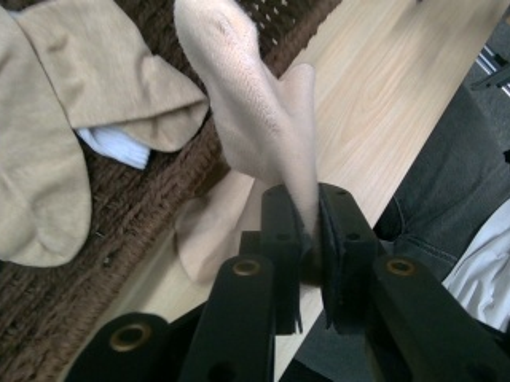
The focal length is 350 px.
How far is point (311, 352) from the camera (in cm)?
41.2
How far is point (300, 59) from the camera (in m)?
0.30
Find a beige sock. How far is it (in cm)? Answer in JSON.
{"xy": [120, 88], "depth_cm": 22.0}
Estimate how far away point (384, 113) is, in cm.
32.6
